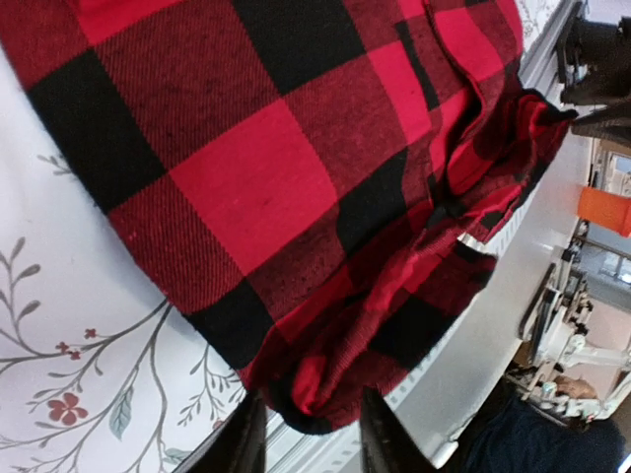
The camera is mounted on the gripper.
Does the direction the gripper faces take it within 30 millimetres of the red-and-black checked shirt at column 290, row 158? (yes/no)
no
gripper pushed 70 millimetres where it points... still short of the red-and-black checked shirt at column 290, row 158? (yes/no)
no
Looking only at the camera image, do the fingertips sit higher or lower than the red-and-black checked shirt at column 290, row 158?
lower
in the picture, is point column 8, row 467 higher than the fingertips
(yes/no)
no
